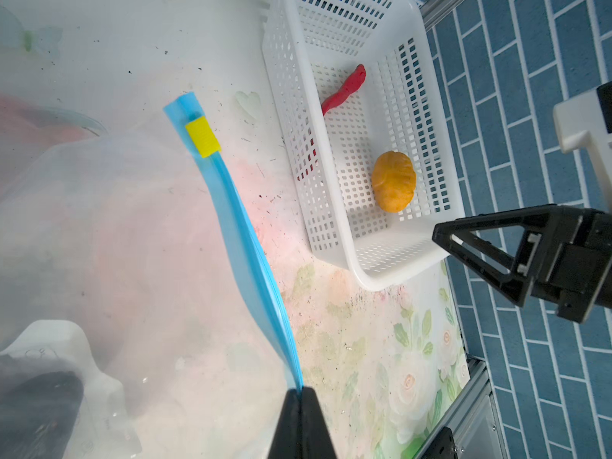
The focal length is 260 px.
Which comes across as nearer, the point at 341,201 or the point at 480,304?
the point at 341,201

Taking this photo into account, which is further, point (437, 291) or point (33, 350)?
point (437, 291)

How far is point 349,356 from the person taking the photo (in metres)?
0.363

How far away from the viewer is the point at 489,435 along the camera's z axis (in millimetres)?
578

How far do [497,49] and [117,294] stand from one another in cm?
69.5

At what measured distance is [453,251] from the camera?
8.49 inches

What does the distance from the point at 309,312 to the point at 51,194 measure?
0.279 meters

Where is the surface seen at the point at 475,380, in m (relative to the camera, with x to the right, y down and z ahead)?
(0.390, 0.325, 0.576)

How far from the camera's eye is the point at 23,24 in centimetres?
21.7

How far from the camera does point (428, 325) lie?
0.494 m

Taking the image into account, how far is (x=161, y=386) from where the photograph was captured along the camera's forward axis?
22.5cm

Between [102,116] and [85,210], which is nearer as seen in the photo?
[85,210]

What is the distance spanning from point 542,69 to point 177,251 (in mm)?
633

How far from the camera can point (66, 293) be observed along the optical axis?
19.9 cm

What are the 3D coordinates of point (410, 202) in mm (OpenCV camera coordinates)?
(169, -38, 425)

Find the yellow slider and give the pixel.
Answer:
(202, 138)

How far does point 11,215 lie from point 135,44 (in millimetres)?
184

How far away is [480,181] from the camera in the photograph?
562 mm
